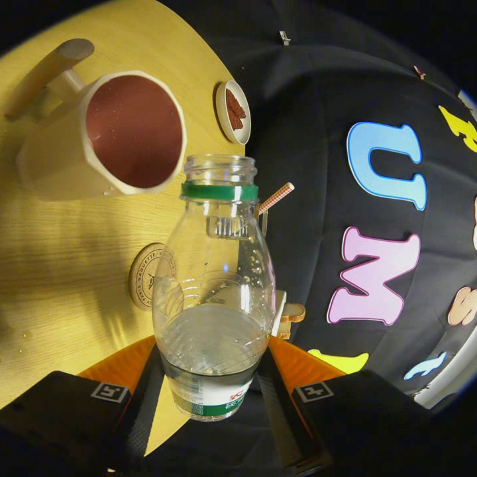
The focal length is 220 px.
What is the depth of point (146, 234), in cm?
23.8
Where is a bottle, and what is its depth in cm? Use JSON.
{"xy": [213, 298], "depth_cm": 9.1}
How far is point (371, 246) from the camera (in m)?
0.519
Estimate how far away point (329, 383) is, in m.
0.064
